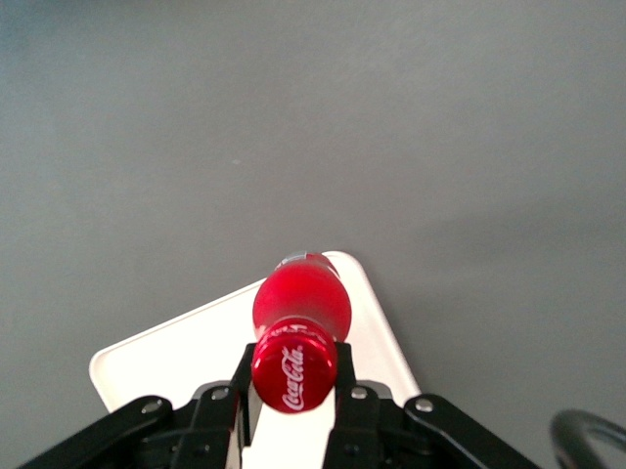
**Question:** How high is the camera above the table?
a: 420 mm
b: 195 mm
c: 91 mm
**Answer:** a

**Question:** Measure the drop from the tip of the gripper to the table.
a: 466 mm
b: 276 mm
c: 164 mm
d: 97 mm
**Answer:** b

